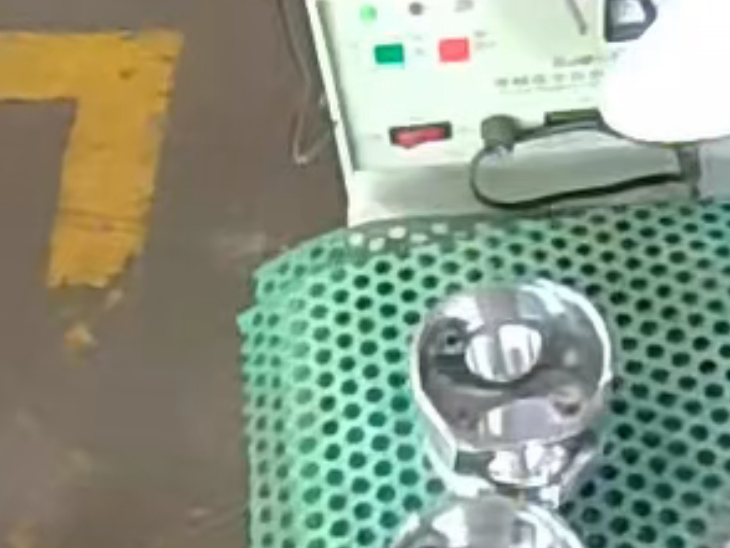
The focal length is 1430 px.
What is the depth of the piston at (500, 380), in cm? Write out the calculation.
Opposite edges: (551, 280), (552, 507)
True size: about 9.5 cm
Size in pixels = sqrt((552 - 551)^2 + (507 - 280)^2) = 227 px
Distance = focal length * true size / size in pixels = 1430 * 9.5 / 227 = 59.8 cm
